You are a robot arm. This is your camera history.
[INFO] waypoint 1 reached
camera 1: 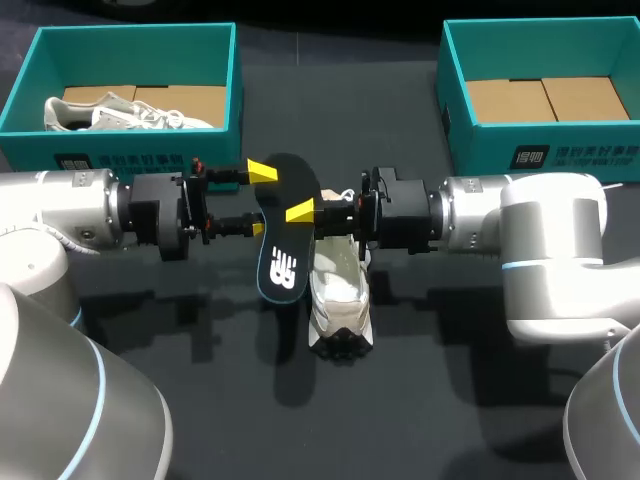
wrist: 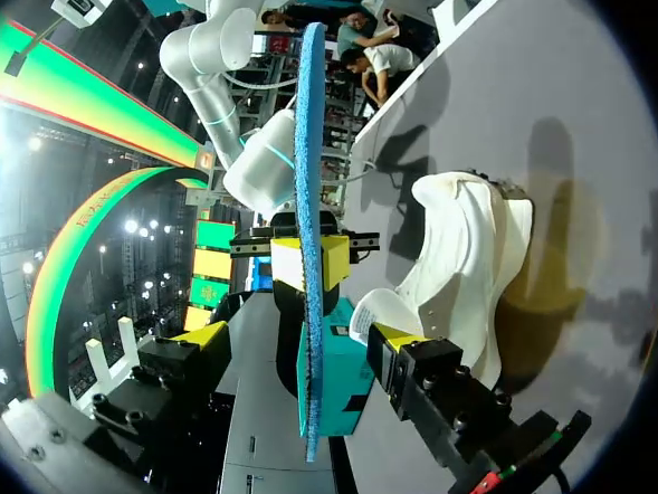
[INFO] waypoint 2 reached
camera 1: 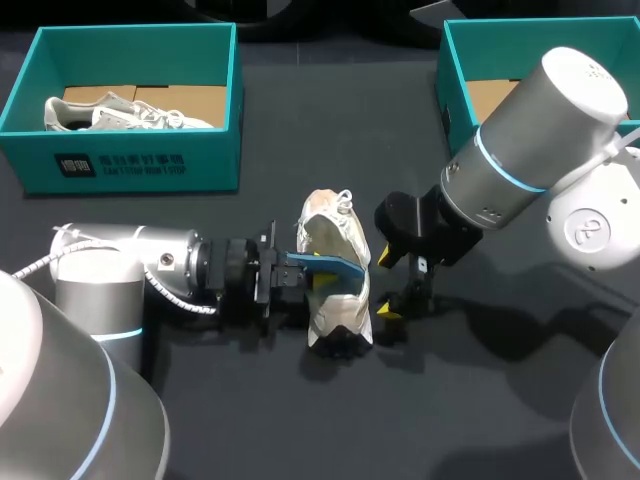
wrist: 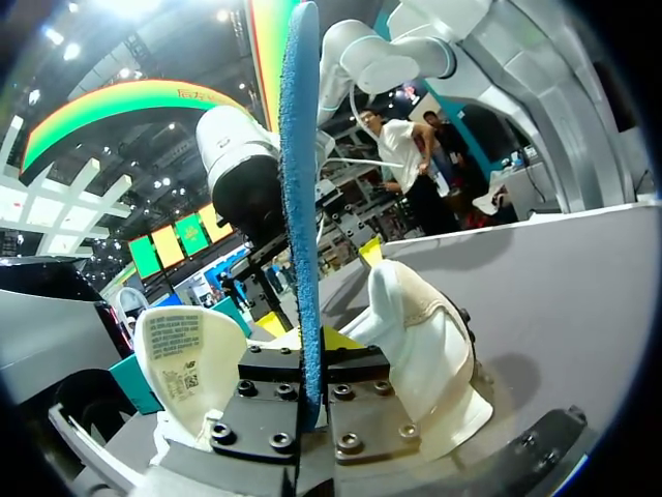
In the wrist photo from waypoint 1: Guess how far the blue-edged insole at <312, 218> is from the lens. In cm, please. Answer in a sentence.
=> It's about 9 cm away.
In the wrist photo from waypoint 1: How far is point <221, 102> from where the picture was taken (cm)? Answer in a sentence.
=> It's roughly 45 cm from the lens.
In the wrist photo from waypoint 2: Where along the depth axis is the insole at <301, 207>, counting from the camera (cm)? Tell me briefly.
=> About 6 cm from the camera.
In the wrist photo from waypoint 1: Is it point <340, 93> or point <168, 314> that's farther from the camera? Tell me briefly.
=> Looks like point <168, 314>.
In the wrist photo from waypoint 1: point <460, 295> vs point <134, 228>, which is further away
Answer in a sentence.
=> Point <134, 228> is more distant.
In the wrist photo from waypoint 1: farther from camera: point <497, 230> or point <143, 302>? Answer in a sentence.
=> Point <143, 302> is further away.
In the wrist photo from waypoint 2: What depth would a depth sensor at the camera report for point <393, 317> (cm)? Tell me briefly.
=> 11 cm, roughly.
